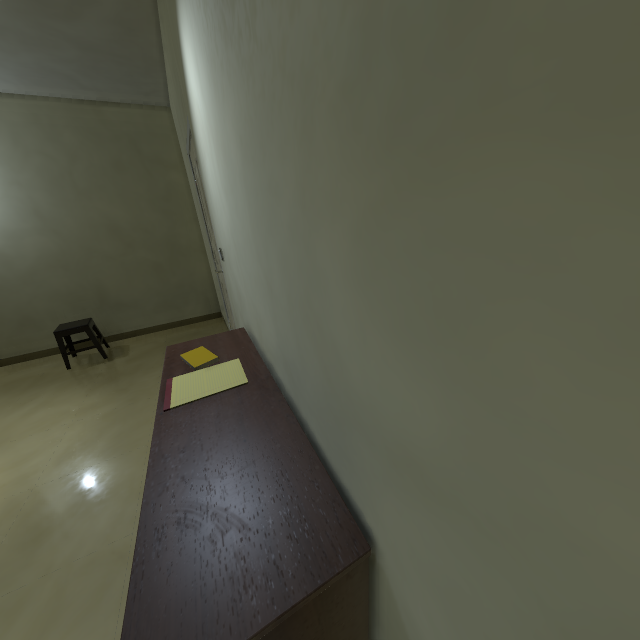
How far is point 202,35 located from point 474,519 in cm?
124.6

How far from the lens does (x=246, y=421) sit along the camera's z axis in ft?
2.631

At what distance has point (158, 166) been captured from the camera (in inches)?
120.69

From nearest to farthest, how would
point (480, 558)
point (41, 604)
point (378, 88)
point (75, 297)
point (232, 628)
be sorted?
point (378, 88), point (480, 558), point (232, 628), point (41, 604), point (75, 297)

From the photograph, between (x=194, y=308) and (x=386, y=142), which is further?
(x=194, y=308)

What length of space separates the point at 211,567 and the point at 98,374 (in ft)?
10.139

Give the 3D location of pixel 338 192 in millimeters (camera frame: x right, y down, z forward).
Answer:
(23, -159, 309)

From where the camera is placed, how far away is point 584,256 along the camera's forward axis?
0.421ft

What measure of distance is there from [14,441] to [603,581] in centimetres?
310.8

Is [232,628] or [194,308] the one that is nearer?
[232,628]

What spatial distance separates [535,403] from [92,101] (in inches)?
169.73

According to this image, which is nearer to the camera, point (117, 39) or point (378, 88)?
point (378, 88)

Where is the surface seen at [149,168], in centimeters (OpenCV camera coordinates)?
(-208.2, -185.0, 303.4)

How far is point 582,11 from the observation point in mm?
110

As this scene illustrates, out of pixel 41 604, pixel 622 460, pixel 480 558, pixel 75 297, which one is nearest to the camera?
pixel 622 460

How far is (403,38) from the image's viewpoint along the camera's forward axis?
0.612 feet

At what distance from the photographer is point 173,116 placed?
9.378 feet

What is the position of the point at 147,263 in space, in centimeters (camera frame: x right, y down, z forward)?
(-231.0, -75.7, 332.7)

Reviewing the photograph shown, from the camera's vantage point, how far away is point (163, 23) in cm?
153.7

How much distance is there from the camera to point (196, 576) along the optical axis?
1.503ft

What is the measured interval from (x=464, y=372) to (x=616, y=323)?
0.099 m

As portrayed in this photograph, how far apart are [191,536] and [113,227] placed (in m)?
3.760

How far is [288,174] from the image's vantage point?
0.429m
